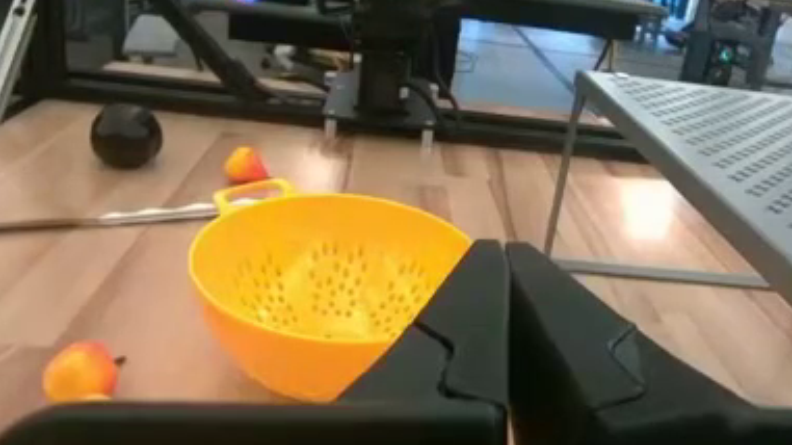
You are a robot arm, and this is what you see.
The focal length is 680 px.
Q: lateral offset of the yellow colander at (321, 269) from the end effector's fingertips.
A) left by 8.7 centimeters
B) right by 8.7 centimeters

A

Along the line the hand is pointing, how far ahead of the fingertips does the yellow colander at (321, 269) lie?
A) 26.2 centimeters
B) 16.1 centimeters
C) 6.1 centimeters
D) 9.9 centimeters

A

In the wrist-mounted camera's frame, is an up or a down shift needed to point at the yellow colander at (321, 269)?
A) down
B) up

A

